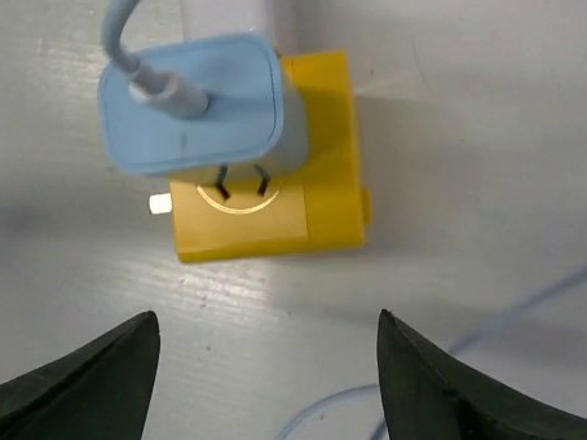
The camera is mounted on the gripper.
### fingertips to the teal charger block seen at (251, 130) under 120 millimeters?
Yes

